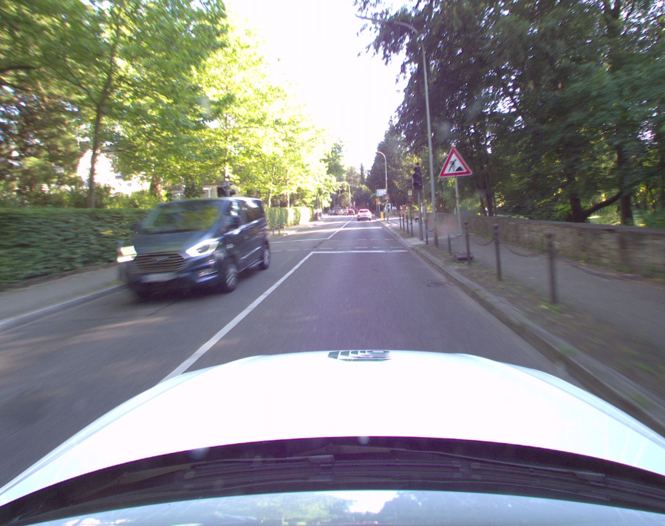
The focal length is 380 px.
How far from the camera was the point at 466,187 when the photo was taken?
27.1 meters

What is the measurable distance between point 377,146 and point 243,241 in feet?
223

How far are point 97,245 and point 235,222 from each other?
565 cm

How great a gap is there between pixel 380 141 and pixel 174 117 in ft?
214

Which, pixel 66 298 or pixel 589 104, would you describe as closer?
pixel 66 298

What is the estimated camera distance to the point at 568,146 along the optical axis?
35.8 feet

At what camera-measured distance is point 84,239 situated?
35.5 ft

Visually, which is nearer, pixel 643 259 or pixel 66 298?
pixel 643 259

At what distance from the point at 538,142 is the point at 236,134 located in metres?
20.6

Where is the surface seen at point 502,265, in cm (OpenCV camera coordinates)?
(393, 5, 854)

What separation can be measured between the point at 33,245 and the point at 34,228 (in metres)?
0.38

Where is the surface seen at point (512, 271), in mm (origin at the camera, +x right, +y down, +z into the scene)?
(3769, 161, 7761)

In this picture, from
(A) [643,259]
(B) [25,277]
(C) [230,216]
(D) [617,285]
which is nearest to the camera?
(D) [617,285]

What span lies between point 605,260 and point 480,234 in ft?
27.5

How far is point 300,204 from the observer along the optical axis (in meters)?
54.9

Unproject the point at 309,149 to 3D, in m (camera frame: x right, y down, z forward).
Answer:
(-2.24, -11.66, 38.09)

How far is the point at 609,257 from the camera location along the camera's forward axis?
7.19m

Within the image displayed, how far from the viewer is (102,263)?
1182 cm

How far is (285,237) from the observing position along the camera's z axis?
2526 cm

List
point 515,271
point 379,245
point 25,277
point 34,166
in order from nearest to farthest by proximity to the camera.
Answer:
point 515,271 → point 25,277 → point 379,245 → point 34,166

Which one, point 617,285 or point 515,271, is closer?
point 617,285

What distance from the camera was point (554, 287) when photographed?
243 inches

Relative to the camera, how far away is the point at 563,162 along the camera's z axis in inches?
417
